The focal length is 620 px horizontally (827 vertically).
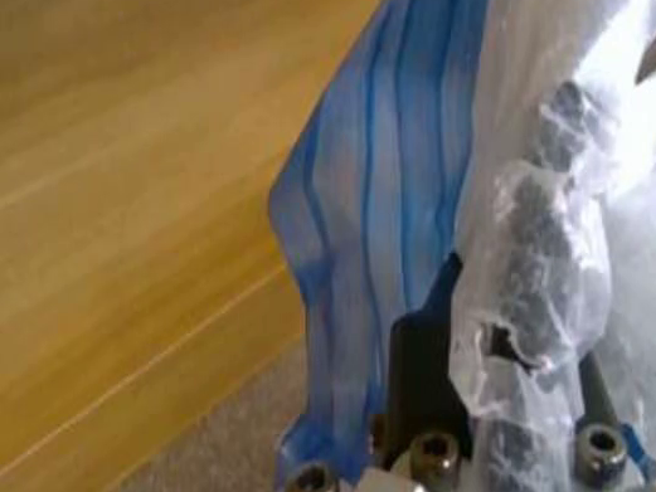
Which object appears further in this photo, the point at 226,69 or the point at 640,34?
the point at 226,69

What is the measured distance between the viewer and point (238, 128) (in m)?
0.47

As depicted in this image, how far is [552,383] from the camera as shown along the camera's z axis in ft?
0.34

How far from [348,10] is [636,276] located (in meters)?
0.45

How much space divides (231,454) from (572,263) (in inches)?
13.74

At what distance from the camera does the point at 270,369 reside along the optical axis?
1.477ft

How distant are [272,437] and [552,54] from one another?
1.140ft

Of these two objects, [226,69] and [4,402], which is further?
[226,69]

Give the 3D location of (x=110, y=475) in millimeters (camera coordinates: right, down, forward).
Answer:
(-132, 106, 393)

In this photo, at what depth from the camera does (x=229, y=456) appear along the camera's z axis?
0.42 metres

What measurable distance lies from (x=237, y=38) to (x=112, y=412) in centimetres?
24.6

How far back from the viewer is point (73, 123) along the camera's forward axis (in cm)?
44.6

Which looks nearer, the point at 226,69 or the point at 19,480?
the point at 19,480

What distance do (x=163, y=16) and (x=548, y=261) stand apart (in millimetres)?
457

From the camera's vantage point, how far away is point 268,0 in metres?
0.54

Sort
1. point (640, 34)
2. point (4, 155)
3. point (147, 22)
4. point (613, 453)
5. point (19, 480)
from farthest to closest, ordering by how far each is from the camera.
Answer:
point (147, 22), point (4, 155), point (19, 480), point (640, 34), point (613, 453)

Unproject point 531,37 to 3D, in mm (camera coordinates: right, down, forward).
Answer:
(42, -32, 124)

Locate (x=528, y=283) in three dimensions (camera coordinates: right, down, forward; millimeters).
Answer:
(35, 5, 105)

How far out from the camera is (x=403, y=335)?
0.12 m

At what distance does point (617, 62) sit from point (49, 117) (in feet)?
1.35

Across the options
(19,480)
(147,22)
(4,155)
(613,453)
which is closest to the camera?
(613,453)

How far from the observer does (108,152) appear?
439 mm

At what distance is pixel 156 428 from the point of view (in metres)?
0.40
